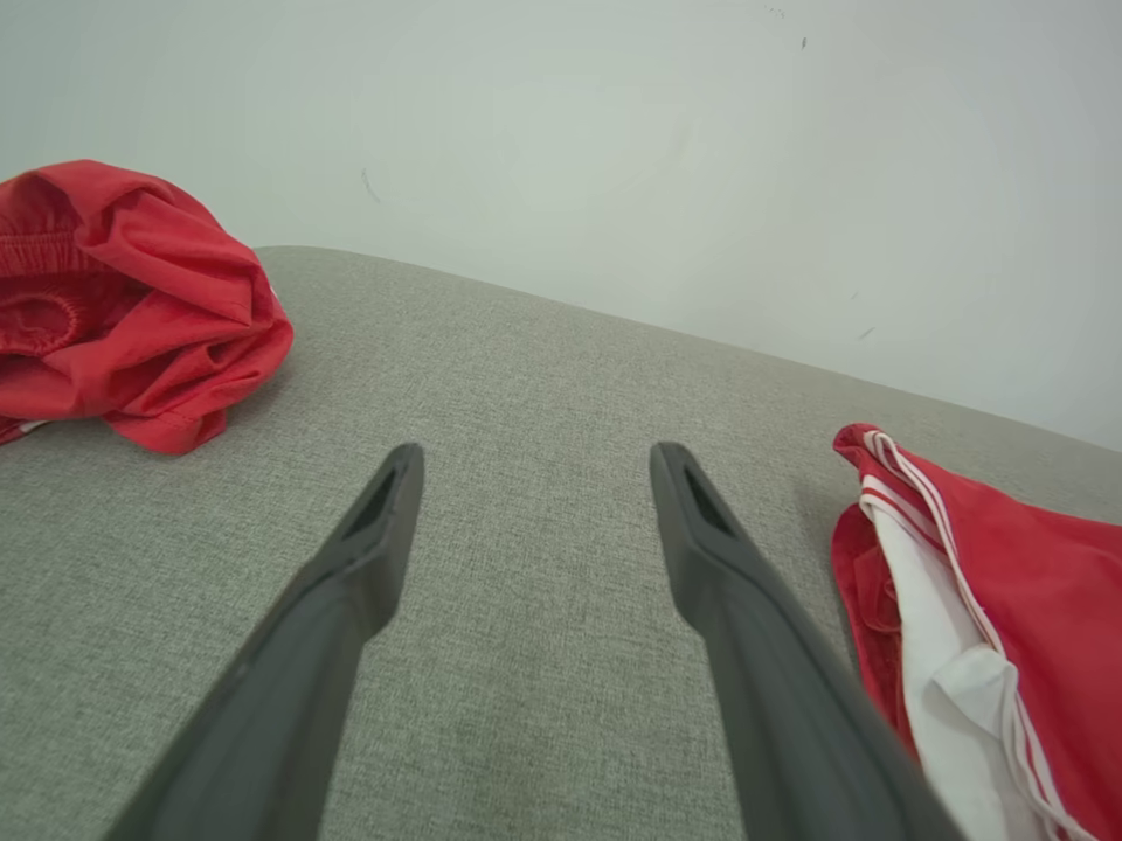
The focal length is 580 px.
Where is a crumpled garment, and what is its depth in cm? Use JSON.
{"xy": [74, 305], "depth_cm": 23.5}
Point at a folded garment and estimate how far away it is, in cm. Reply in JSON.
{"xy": [1089, 606], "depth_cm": 19.9}
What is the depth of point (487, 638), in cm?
19.1
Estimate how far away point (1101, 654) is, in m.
0.180
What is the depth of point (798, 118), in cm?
51.5
